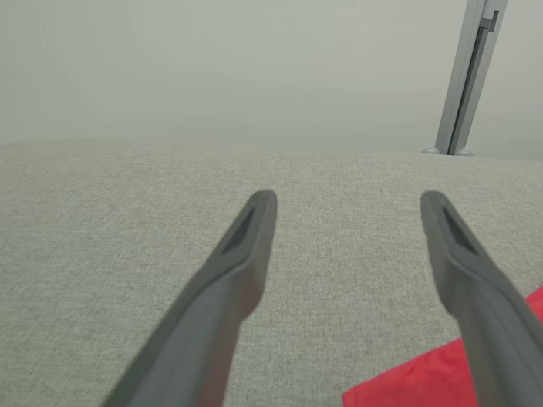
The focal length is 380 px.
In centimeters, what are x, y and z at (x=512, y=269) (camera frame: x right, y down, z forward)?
(17.0, 4.9, 24.1)

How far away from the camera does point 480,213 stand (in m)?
0.300

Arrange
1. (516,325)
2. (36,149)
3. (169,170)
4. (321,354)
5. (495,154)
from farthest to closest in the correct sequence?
(495,154)
(36,149)
(169,170)
(321,354)
(516,325)

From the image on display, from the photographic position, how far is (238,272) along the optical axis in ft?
0.262

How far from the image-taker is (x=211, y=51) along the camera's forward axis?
688 millimetres

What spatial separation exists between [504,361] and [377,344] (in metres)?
0.162

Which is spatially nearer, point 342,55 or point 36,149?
point 36,149

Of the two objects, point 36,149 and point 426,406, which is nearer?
point 426,406

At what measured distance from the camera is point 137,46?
0.709 m

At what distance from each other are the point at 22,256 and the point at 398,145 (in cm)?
61.4

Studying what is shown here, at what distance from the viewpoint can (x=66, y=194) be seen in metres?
0.361

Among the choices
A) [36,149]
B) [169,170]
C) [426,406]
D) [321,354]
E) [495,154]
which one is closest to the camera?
[426,406]

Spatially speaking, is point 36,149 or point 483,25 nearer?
point 36,149

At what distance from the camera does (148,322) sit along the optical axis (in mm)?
236

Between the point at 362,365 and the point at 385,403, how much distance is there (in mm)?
40

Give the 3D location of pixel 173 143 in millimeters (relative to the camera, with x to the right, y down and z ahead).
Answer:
(-107, -69, 457)

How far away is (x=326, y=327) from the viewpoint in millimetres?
221

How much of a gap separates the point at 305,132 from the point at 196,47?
0.801 feet

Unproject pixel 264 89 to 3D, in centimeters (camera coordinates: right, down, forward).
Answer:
(-1.1, -21.4, 70.8)

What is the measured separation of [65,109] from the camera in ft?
2.644

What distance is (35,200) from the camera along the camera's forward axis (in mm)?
356

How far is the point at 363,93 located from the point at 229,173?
15.82 inches

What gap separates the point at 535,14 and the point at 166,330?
75.1 centimetres
